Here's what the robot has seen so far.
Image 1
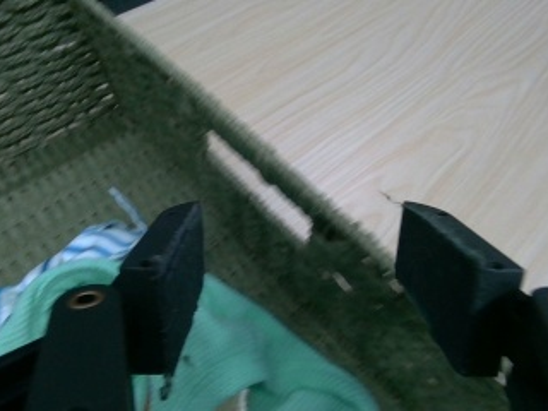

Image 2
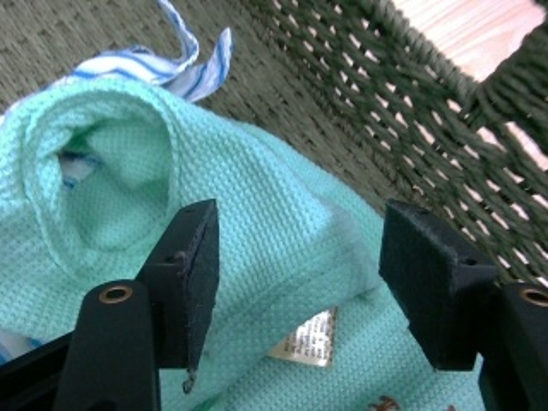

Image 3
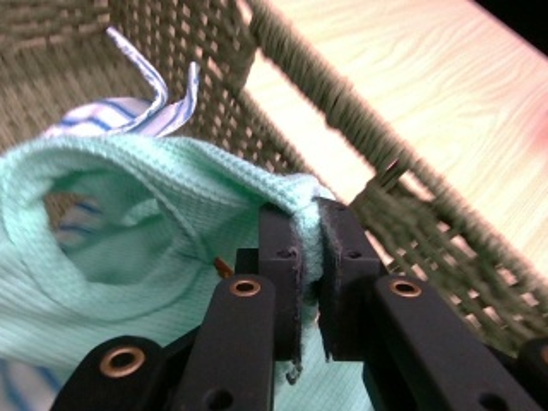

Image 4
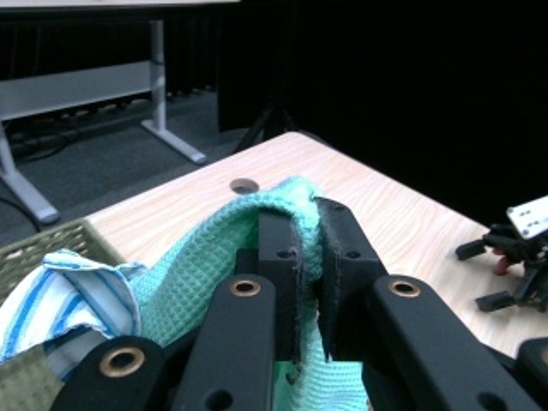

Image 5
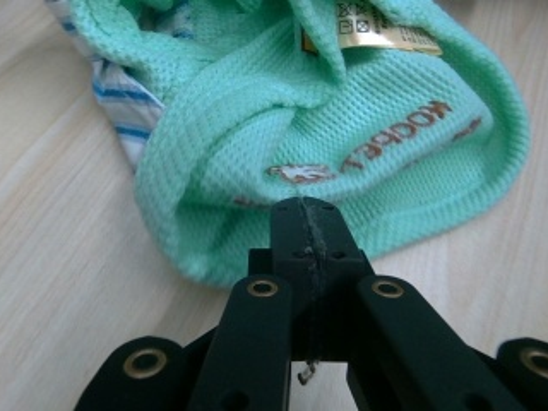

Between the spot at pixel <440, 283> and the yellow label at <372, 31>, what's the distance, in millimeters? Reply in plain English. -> I'd say 93mm.
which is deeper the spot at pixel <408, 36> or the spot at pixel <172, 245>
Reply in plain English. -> I'd go with the spot at pixel <408, 36>.
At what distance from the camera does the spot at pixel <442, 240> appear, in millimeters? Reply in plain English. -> 143mm, roughly.
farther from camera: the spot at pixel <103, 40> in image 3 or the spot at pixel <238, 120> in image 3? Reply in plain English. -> The spot at pixel <103, 40> in image 3 lies farther out.
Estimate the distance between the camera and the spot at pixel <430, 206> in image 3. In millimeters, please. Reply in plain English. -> Its depth is about 133mm.
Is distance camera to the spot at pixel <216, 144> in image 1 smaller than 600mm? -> Yes
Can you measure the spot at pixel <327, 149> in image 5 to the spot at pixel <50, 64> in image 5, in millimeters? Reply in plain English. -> About 114mm.
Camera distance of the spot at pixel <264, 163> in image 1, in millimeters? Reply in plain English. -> That's 159mm.
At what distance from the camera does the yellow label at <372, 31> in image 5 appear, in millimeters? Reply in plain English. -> Roughly 130mm from the viewpoint.
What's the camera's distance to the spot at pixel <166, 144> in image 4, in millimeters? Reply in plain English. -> It's about 1979mm away.
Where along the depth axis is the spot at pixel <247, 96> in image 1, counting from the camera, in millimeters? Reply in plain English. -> Close to 349mm.
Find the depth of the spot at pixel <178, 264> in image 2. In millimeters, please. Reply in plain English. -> Maybe 70mm.
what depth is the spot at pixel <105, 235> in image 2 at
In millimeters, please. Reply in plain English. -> The depth is 122mm.
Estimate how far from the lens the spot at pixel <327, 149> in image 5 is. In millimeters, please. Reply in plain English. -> About 130mm from the camera.
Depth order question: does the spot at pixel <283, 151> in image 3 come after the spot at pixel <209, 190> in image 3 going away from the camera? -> Yes
